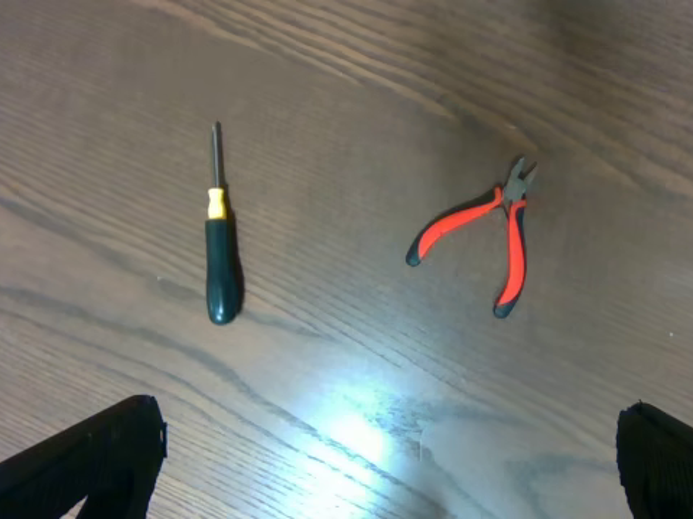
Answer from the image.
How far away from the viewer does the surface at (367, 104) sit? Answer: around 346mm
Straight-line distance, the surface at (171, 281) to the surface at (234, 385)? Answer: around 93mm
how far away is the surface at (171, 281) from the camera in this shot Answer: around 373mm
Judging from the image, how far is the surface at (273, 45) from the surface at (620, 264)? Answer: around 301mm
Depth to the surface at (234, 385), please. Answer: around 361mm
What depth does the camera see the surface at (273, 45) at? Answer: around 362mm
